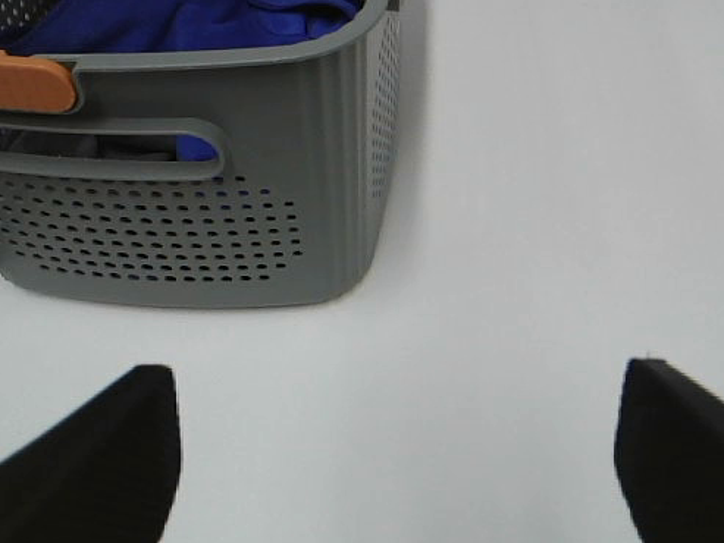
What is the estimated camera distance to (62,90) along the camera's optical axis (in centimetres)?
28.9

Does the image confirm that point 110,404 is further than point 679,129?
No

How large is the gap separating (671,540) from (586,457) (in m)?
0.291

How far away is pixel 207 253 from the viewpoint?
1.284 feet

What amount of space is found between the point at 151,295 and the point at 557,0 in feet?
1.454

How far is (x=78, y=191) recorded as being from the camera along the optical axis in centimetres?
35.5

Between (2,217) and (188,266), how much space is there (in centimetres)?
9.5

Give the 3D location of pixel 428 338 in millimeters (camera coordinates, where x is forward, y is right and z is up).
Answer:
(425, 39, -39)

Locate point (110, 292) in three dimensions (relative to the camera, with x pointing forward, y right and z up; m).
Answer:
(0.434, -0.146, -0.012)

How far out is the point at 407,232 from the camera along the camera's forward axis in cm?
47.6

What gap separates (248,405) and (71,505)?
323mm

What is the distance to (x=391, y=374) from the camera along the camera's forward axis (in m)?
0.413

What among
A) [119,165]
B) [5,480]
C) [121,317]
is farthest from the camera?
[121,317]

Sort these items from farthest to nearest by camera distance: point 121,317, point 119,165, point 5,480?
point 121,317 > point 119,165 > point 5,480

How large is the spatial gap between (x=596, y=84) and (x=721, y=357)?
9.86 inches

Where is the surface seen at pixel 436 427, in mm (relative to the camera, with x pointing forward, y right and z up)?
(392, 40, -83)

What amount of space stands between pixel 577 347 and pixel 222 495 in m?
0.209

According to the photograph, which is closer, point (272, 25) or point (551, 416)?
point (551, 416)

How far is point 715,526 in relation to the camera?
0.091 metres

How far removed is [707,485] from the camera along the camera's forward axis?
3.63 inches

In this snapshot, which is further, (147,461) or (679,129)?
(679,129)

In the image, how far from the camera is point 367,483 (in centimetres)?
37.6

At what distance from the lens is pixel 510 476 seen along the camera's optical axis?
1.230 ft
